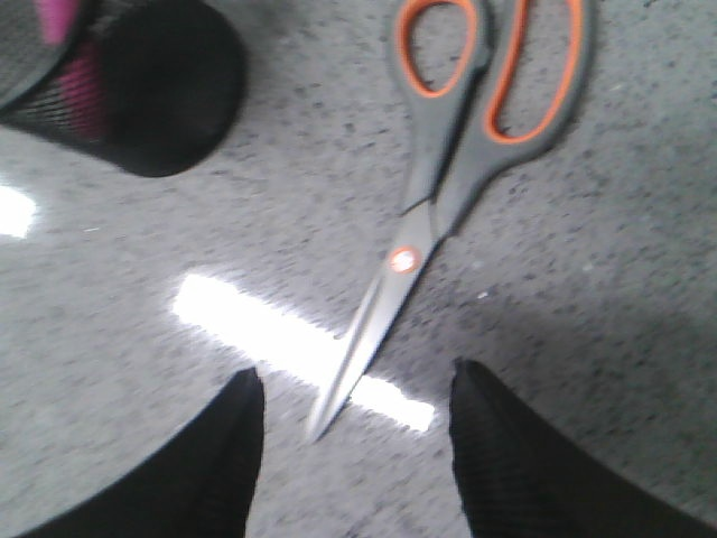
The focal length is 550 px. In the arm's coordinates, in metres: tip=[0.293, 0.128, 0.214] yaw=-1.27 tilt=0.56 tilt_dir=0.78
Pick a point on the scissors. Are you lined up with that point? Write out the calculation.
Scissors: pixel (462, 148)
Where the gripper would land: (436, 370)
Error right in the picture: about 0.015 m
Error up in the picture: about 0.082 m
Picture right, in the arm's axes = (cos(yaw), sin(yaw)) = (cos(-1.27), sin(-1.27)) = (0.296, -0.955)
Picture up, in the arm's axes = (-sin(yaw), cos(yaw)) = (0.955, 0.296)
Move = error right * picture right + error up * picture up = 0.015 * (0.296, -0.955) + 0.082 * (0.955, 0.296) = (0.083, 0.010) m
Goal = tip + move = (0.293, 0.128) + (0.083, 0.010) = (0.376, 0.138) m
Distance to move = sqrt(0.083^2 + 0.010^2) = 0.084 m
Lined up (within 0.02 m)? 0.084 >= 0.02, so no
